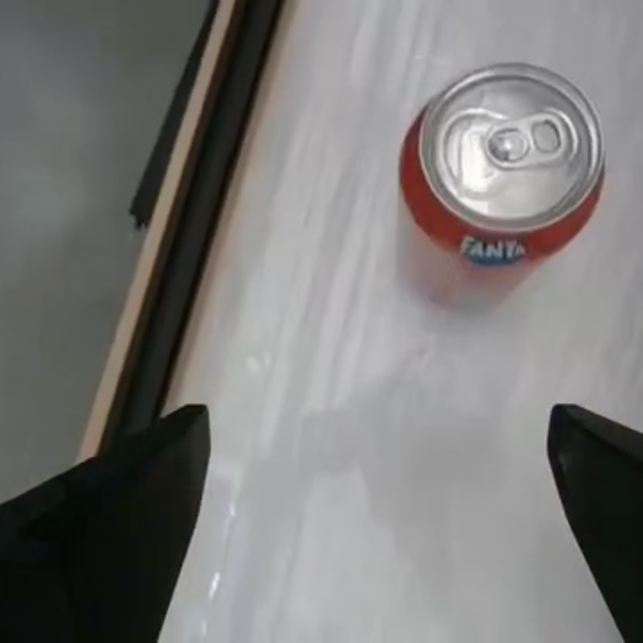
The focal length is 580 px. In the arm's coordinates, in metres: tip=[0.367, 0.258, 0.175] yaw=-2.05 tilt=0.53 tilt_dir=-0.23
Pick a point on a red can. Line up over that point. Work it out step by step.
Red can: at (501, 158)
Spot straight below the gripper: (395, 426)
Offset right in the picture: about 0.035 m
Offset up in the picture: about 0.079 m
Picture right, in the arm's axes = (cos(yaw), sin(yaw)) = (cos(-2.05), sin(-2.05)) = (-0.461, -0.887)
Picture up, in the arm's axes = (-sin(yaw), cos(yaw)) = (0.887, -0.461)
Move = offset right * picture right + offset up * picture up = 0.035 * (-0.461, -0.887) + 0.079 * (0.887, -0.461) = (0.054, -0.067) m
New position = tip + move = (0.367, 0.258) + (0.054, -0.067) = (0.421, 0.191) m
Length of the move = sqrt(0.054^2 + (-0.067)^2) = 0.086 m
Lined up to begin with (within 0.02 m)? 0.086 >= 0.02, so no
